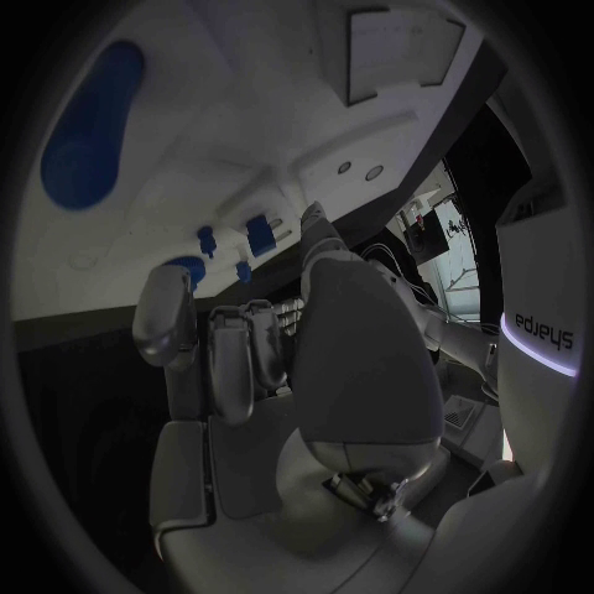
From where the camera sits, does the spot at (291, 130) lie nearer than the spot at (324, 202)? Answer yes or no.
Answer: Yes.
From where the camera sits, does the spot at (331, 194) lie nearer than the spot at (266, 152)? Answer yes or no.
Answer: No.
From where the camera sits, does the spot at (173, 235) lie nearer than the spot at (390, 232)? Answer yes or no.
Answer: Yes.
The spot at (266, 152) to the spot at (324, 202), how far? [inches] A rough figure will do. Digits only.
Answer: 4
Give the depth of the spot at (145, 246) relative to the camera. [inches] A rough figure will do. Digits only.
Answer: 4
The spot at (145, 246) and the spot at (291, 130): distance? [inches] A rough figure will do. Digits only.
Answer: 5
Distance from the spot at (331, 194) to the spot at (173, 235)? [inches] A rough figure will do. Digits only.
Answer: 6
